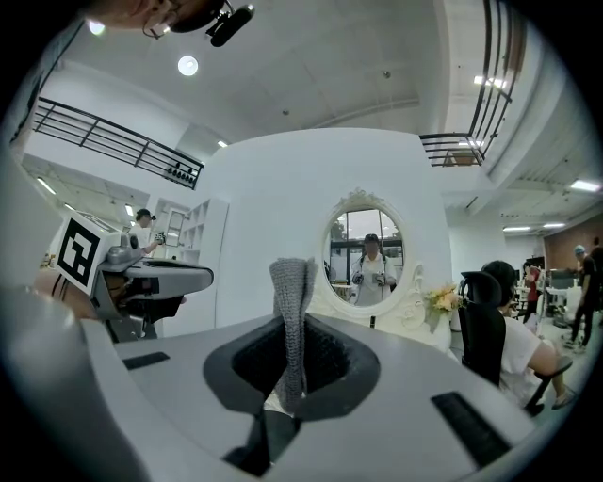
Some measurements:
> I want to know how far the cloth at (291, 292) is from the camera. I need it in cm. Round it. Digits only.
10
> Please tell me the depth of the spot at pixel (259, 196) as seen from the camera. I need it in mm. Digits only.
1320
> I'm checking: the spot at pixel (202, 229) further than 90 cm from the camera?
yes
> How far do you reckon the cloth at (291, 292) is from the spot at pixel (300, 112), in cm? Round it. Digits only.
546
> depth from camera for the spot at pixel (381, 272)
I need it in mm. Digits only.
685
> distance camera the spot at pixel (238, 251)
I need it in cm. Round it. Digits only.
132
